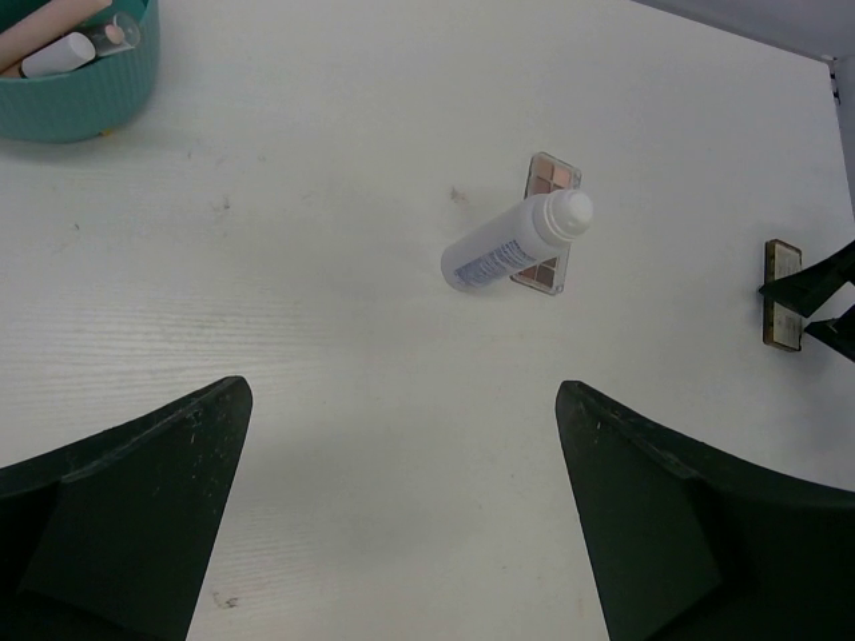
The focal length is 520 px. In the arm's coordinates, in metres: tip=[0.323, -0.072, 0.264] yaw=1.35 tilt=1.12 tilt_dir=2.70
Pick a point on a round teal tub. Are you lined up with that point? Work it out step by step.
Round teal tub: at (75, 106)
Spot straight below the gripper: (271, 412)
Offset right in the image: about -0.129 m
Offset up in the image: about 0.167 m
Image right, in the arm's axes = (cos(yaw), sin(yaw)) = (cos(1.35), sin(1.35)) = (0.219, 0.976)
Image up, in the arm's axes = (-sin(yaw), cos(yaw)) = (-0.976, 0.219)
Move = offset right * image right + offset up * image up = -0.129 * (0.219, 0.976) + 0.167 * (-0.976, 0.219) = (-0.191, -0.089) m
New position = tip + move = (0.323, -0.072) + (-0.191, -0.089) = (0.132, -0.161) m
Length of the move = sqrt((-0.191)^2 + (-0.089)^2) = 0.211 m
Lined up (within 0.02 m)? 0.211 >= 0.02, so no
